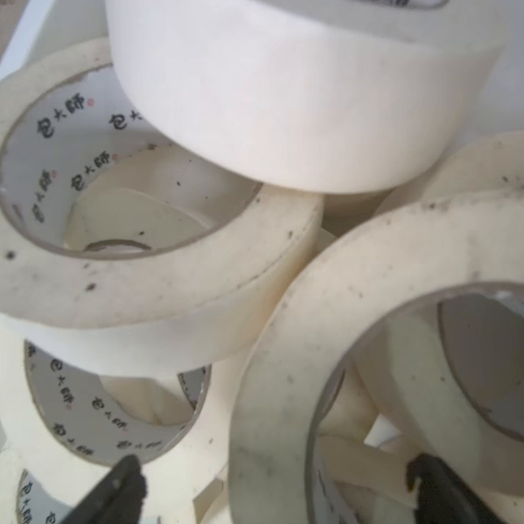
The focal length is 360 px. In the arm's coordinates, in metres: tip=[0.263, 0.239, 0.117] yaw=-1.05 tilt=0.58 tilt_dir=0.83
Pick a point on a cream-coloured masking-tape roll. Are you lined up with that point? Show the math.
Cream-coloured masking-tape roll: pixel (109, 307)
Going straight down, the gripper lands at: (282, 481)
Error right in the picture ≈ -0.038 m
Error up in the picture ≈ 0.042 m
Picture right, in the arm's axes = (cos(yaw), sin(yaw)) = (cos(-1.05), sin(-1.05)) = (0.498, -0.867)
Picture up, in the arm's axes = (-sin(yaw), cos(yaw)) = (0.867, 0.498)
Move = error right * picture right + error up * picture up = -0.038 * (0.498, -0.867) + 0.042 * (0.867, 0.498) = (0.017, 0.054) m
New position = tip + move = (0.263, 0.239) + (0.017, 0.054) = (0.280, 0.293) m
Distance to move = sqrt(0.017^2 + 0.054^2) = 0.057 m
Lined up (within 0.02 m)? 0.057 >= 0.02, so no
